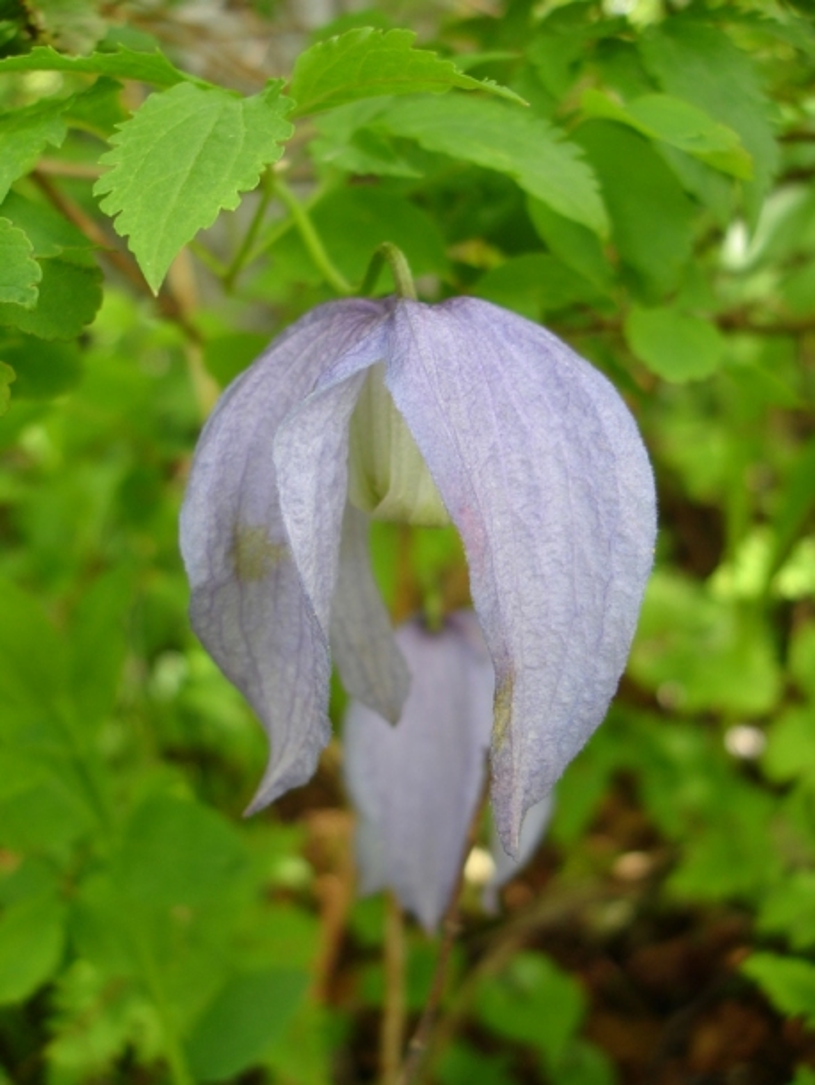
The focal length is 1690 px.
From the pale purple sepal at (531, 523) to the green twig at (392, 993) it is 0.125 m.
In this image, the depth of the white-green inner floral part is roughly 0.142 m.
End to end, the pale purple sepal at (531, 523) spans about 0.040 m.
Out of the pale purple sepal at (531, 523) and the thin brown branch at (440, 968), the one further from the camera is the thin brown branch.
